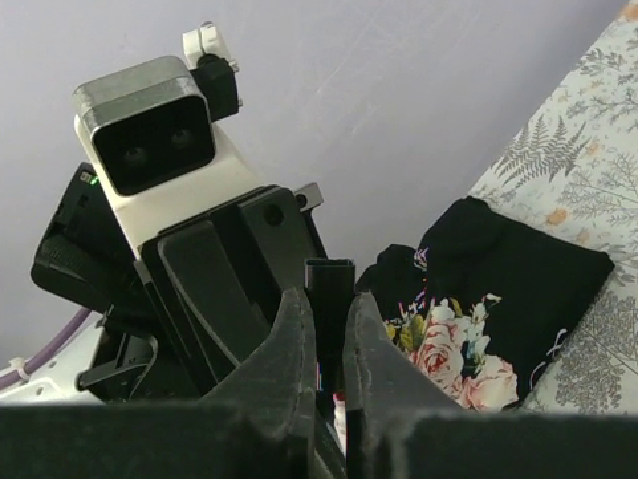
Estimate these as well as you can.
Which of these is closer to the viewer: pixel (279,410) or pixel (625,321)?
a: pixel (279,410)
b: pixel (625,321)
a
What's the distance to pixel (196,98) from the camera position?
a: 203 millimeters
b: 116 millimeters
a
Quick check: how far is pixel (459,64) from pixel (552,354)?
a: 384 millimeters
b: 209 millimeters
c: 114 millimeters
d: 703 millimeters
a
Between pixel (552,354) and pixel (409,340), what's closest to the camera?
a: pixel (409,340)
b: pixel (552,354)
b
Please estimate how far pixel (279,410) lies from pixel (409,340).
a: 764 millimeters
b: 522 millimeters
b
How distant is pixel (17,349) from pixel (625,321)?
a: 160 millimeters
b: 1374 millimeters
c: 327 millimeters
d: 671 millimeters
d
depth from camera for pixel (17,349)
a: 418 millimeters
b: 714 millimeters
b
